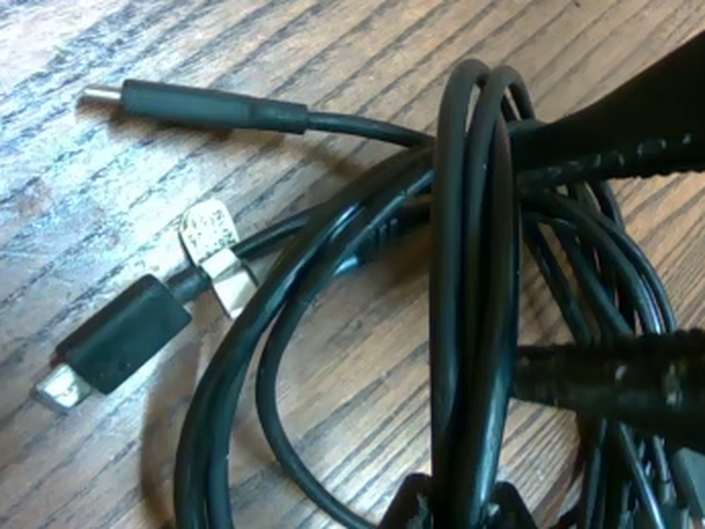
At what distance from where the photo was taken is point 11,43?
135 mm

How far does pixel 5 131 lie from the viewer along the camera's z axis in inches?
5.23

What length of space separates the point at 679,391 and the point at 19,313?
4.53 inches

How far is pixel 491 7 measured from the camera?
18.3cm

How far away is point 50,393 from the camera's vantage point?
0.430ft

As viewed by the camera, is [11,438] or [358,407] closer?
[11,438]

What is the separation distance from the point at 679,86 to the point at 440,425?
0.061m

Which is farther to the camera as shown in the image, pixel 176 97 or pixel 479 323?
pixel 176 97

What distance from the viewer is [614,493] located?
6.92 inches

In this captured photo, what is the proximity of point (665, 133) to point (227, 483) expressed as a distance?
0.335ft

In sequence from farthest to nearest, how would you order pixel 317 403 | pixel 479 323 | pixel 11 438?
1. pixel 317 403
2. pixel 11 438
3. pixel 479 323

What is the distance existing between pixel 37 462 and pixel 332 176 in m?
0.081

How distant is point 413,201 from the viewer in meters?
0.153

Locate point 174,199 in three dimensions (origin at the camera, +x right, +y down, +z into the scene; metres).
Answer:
(-0.035, -0.013, 0.144)

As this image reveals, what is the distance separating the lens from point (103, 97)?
140mm

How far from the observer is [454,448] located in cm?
8.1

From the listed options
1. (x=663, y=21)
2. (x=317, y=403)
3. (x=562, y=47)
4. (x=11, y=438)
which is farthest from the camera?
(x=663, y=21)

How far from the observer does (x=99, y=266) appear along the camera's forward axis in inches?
5.38

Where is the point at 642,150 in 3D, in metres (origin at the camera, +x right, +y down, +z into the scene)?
(0.046, -0.018, 0.100)

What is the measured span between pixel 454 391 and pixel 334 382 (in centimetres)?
7.5

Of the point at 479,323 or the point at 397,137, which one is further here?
the point at 397,137

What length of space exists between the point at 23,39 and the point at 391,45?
7.9 cm

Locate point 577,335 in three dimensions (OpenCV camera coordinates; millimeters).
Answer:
(61, 20, 174)
